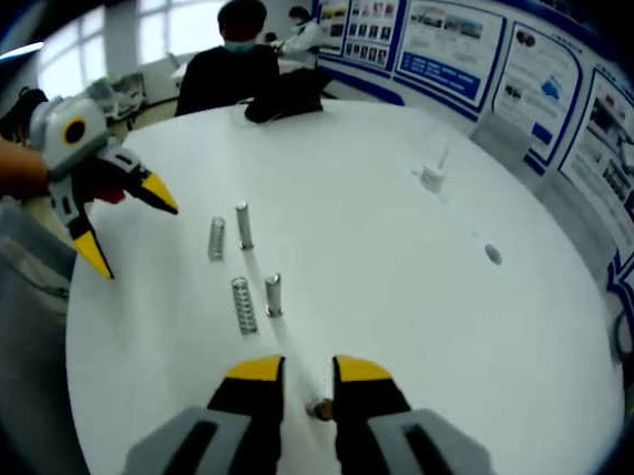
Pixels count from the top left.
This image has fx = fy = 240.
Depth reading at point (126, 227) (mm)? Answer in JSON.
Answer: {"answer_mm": 242}
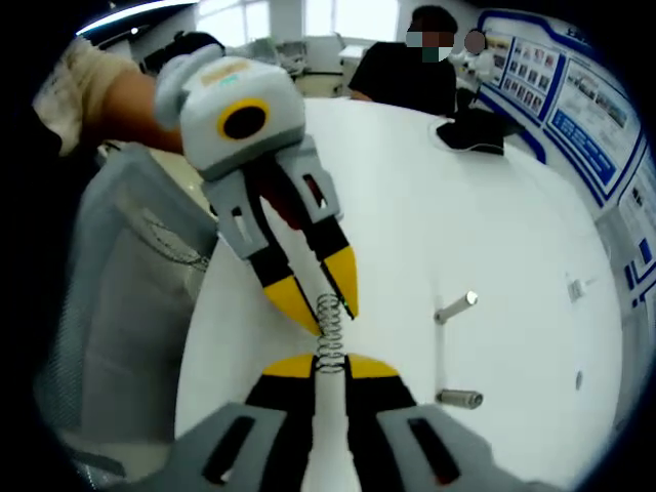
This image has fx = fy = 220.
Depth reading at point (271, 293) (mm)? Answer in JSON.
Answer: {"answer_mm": 127}
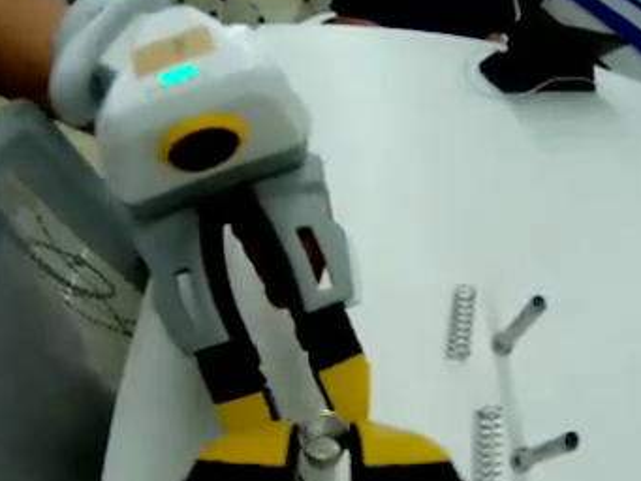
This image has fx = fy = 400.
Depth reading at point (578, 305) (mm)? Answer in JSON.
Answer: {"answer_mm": 267}
